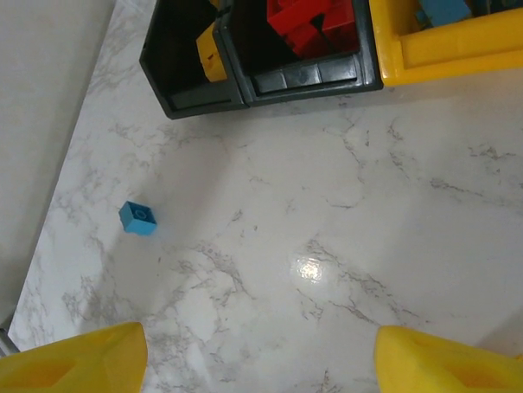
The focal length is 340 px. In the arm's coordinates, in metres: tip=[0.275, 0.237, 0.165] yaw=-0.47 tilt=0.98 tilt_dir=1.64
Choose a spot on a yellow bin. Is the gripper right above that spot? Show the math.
Yellow bin: at (497, 41)
Spot straight below the gripper: (413, 341)
Gap right in the image ~ 0.077 m
Gap up in the image ~ 0.148 m
Image right, in the arm's axes = (cos(yaw), sin(yaw)) = (cos(-0.47), sin(-0.47)) = (0.892, -0.453)
Image up, in the arm's axes = (-sin(yaw), cos(yaw)) = (0.453, 0.892)
Move = gap right * image right + gap up * image up = 0.077 * (0.892, -0.453) + 0.148 * (0.453, 0.892) = (0.136, 0.097) m
Target = tip + move = (0.275, 0.237) + (0.136, 0.097) = (0.411, 0.334) m
Length of the move = sqrt(0.136**2 + 0.097**2) = 0.167 m
Lined up (within 0.02 m)? 0.167 >= 0.02, so no
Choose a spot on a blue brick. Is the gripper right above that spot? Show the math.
Blue brick: at (138, 221)
Spot straight below the gripper: (413, 341)
Gap right in the image ~ -0.262 m
Gap up in the image ~ 0.124 m
Image right, in the arm's axes = (cos(yaw), sin(yaw)) = (cos(-0.47), sin(-0.47)) = (0.892, -0.453)
Image up, in the arm's axes = (-sin(yaw), cos(yaw)) = (0.453, 0.892)
Move = gap right * image right + gap up * image up = -0.262 * (0.892, -0.453) + 0.124 * (0.453, 0.892) = (-0.178, 0.229) m
Target = tip + move = (0.275, 0.237) + (-0.178, 0.229) = (0.097, 0.466) m
Length of the move = sqrt((-0.178)**2 + 0.229**2) = 0.290 m
Lined up (within 0.02 m)? 0.290 >= 0.02, so no
